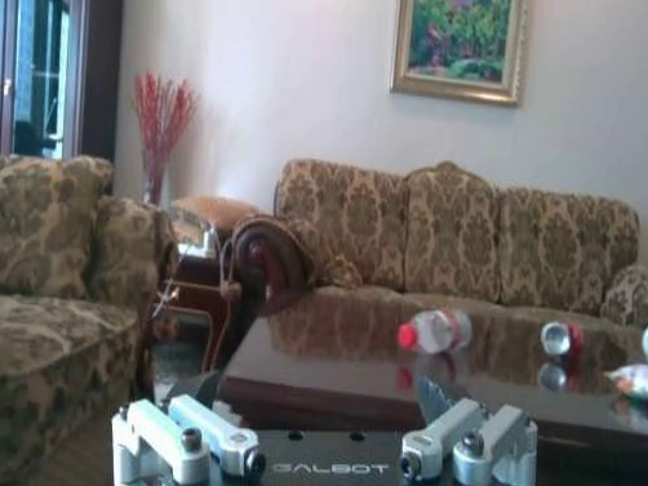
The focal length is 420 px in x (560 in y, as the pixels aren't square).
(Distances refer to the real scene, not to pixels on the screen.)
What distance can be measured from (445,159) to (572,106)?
0.86 meters

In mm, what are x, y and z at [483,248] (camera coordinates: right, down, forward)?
(927, 22, 2527)

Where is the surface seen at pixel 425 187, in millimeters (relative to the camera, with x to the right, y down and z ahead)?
(606, -254, 2594)

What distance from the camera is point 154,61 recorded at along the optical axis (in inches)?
111.34

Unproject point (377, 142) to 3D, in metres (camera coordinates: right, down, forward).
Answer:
(0.351, -0.509, 2.854)

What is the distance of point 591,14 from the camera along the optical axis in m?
2.85

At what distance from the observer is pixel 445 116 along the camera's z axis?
2857mm

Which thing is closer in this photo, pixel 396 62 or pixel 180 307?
pixel 180 307

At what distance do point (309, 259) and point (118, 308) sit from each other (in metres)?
0.96

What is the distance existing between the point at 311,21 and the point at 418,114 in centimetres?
86.0

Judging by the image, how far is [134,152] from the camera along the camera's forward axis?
9.319 feet

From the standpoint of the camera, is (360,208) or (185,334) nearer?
(185,334)

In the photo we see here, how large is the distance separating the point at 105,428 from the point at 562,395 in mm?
1082

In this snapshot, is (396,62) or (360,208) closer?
(360,208)

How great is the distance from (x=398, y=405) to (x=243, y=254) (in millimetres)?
1374

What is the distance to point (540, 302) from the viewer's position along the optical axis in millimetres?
2463

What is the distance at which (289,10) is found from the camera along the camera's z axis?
283.0 cm

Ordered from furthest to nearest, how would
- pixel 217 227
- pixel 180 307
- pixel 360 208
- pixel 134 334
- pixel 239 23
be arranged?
pixel 239 23 → pixel 360 208 → pixel 217 227 → pixel 180 307 → pixel 134 334

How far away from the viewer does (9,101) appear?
7.851 ft

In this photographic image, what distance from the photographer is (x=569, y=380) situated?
0.81 metres

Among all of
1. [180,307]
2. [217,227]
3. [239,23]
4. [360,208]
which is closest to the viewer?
[180,307]

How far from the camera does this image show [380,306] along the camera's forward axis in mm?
1227

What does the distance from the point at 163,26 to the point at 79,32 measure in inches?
23.32
